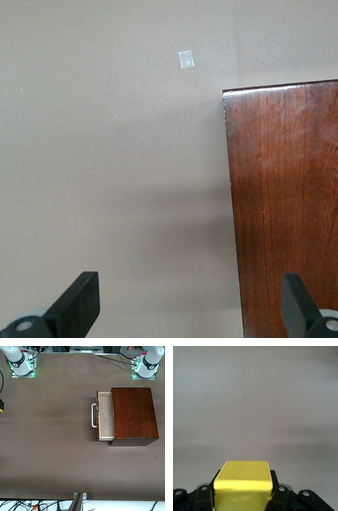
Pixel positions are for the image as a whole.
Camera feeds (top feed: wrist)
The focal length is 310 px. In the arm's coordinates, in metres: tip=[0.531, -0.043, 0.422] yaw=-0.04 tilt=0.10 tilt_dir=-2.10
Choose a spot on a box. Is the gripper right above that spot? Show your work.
Box: at (337, 207)
Spot straight below the gripper: (215, 155)
Error right in the picture ≈ 0.154 m
Error up in the picture ≈ -0.035 m
Picture right, in the arm's axes = (cos(yaw), sin(yaw)) = (cos(-0.04), sin(-0.04)) = (0.999, -0.040)
Picture up, in the arm's axes = (-sin(yaw), cos(yaw)) = (0.040, 0.999)
Move = error right * picture right + error up * picture up = 0.154 * (0.999, -0.040) + (-0.035) * (0.040, 0.999) = (0.152, -0.041) m
New position = tip + move = (0.531, -0.043) + (0.152, -0.041) = (0.683, -0.084) m
Distance to move = sqrt(0.152^2 + (-0.041)^2) = 0.157 m
Lined up (within 0.02 m)? 0.157 >= 0.02, so no
